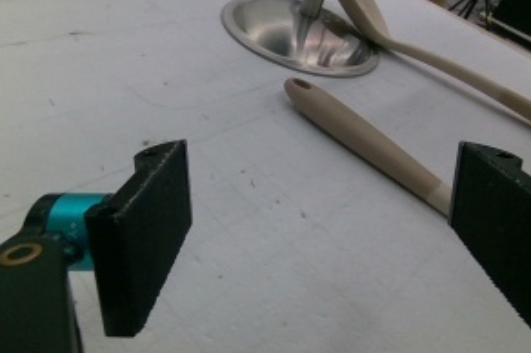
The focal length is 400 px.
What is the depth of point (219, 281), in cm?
16.1
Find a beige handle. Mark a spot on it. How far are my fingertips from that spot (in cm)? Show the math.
Where the fingertips would meet: pixel (317, 175), depth ≈ 11.4 cm
Beige handle: pixel (319, 108), depth ≈ 25.4 cm
Ahead = object depth - fingertip depth = 25.4 - 11.4 = 14.0 cm
Right of the fingertips ≈ 1.3 cm
Down from the fingertips ≈ -3.4 cm
Straight-line distance = sqrt(ahead^2 + right^2 + down^2) = sqrt(14.0^2 + 1.3^2 + (-3.4)^2) = 14.5 cm
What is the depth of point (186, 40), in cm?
30.5
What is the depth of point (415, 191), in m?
0.23
